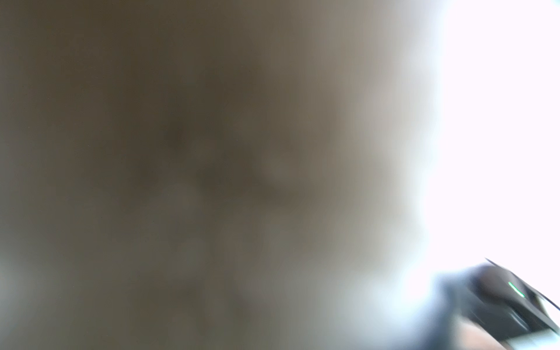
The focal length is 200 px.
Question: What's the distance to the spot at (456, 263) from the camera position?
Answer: Maybe 10.1 centimetres.

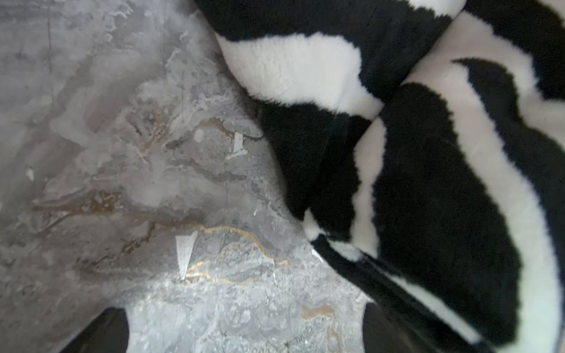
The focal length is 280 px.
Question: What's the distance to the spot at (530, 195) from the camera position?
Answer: Maybe 9.6 centimetres.

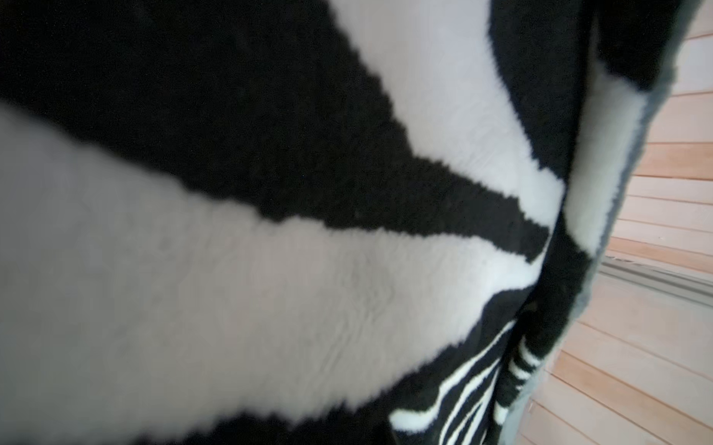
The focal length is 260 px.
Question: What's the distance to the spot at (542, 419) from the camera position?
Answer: Maybe 53.8 centimetres.

